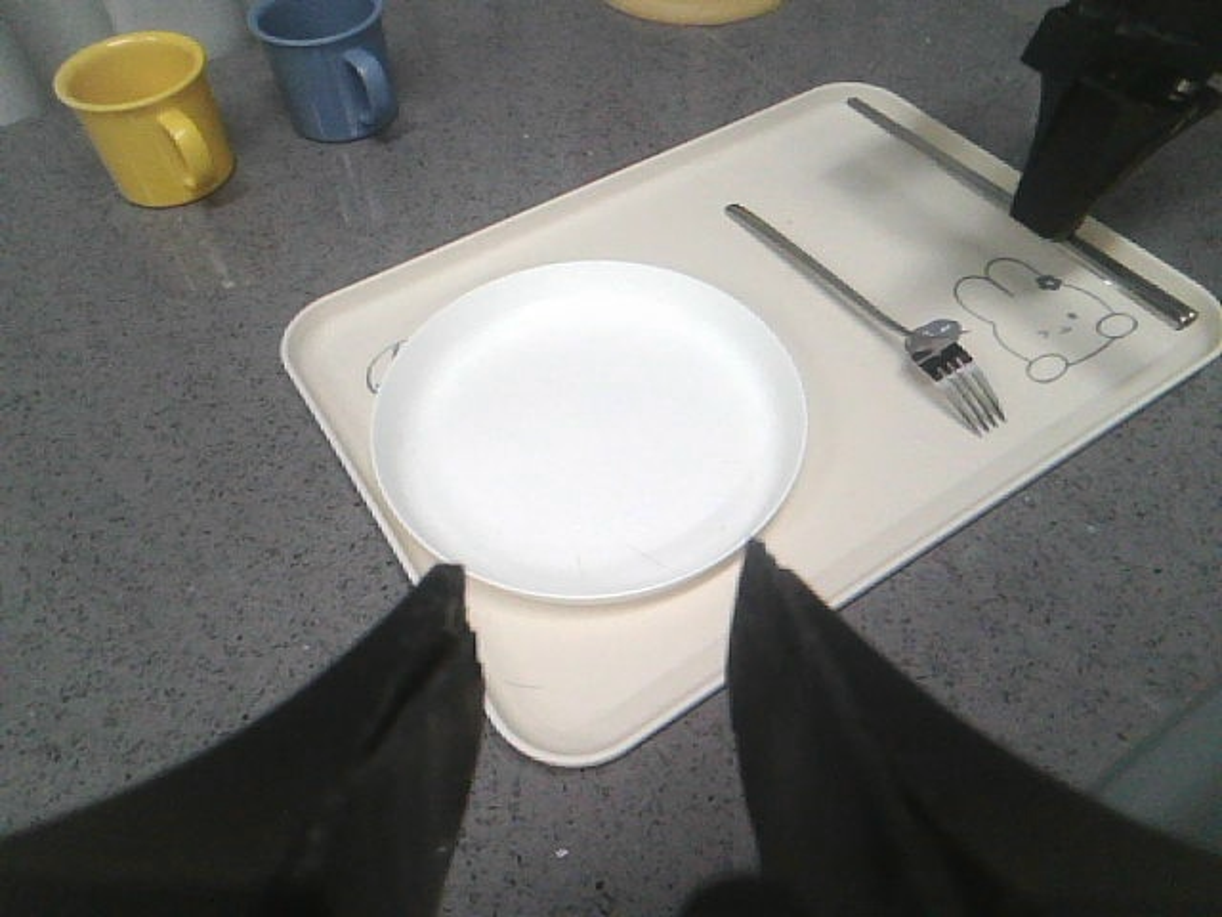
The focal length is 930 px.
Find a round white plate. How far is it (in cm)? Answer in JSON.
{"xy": [592, 421], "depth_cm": 41.2}
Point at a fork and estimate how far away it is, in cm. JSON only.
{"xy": [936, 348], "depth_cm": 41.7}
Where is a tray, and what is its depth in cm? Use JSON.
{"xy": [583, 679], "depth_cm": 33.9}
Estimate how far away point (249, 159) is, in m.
0.56
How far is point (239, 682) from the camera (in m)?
0.34
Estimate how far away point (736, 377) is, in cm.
42.0
